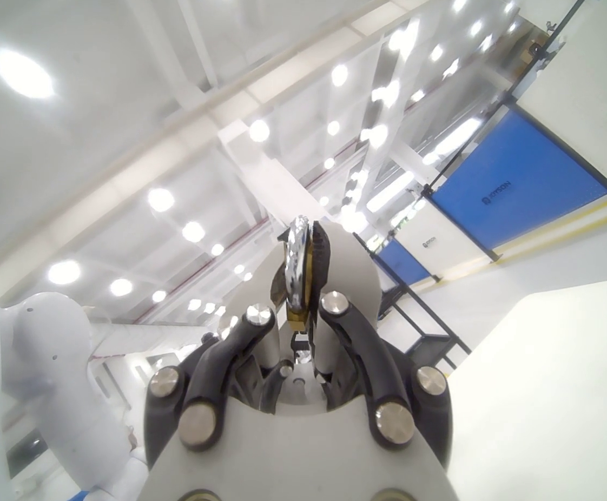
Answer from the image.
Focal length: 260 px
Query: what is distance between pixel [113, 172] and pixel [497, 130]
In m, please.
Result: 3.490
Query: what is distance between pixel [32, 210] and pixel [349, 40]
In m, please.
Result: 3.675
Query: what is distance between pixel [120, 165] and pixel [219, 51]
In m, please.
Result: 1.475
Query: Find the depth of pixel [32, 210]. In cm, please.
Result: 237.1
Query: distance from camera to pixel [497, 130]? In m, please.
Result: 2.018
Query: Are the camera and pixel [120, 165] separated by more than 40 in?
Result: Yes
